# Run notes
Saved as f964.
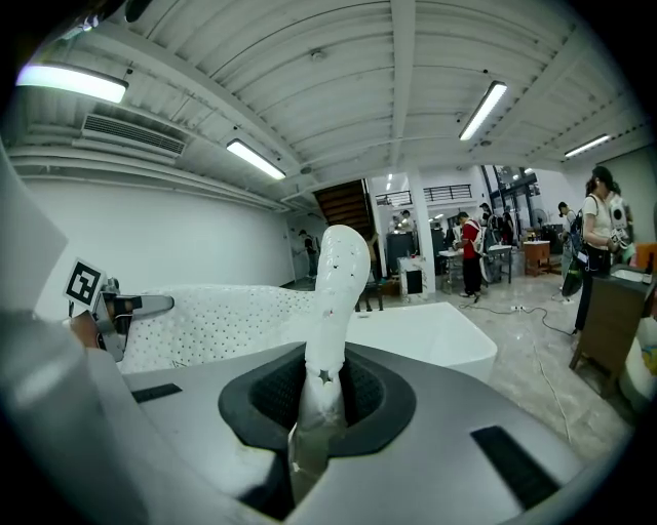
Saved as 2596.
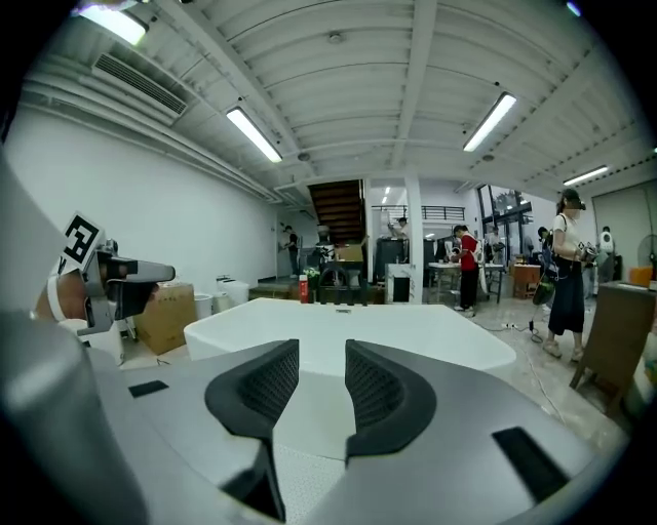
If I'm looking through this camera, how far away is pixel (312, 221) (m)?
~5.04m

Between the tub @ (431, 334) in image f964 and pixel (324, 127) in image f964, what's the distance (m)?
~2.61m

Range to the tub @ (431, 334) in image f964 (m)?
~0.77m

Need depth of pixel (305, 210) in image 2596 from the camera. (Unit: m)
~4.92m

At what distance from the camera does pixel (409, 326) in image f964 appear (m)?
~0.93m

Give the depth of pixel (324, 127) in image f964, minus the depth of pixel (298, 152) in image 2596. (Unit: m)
-0.41m

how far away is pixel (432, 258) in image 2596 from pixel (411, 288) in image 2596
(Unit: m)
~1.14m

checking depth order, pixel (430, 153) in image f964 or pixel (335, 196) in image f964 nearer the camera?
pixel (430, 153) in image f964

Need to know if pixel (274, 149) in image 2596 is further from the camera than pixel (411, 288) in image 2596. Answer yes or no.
no

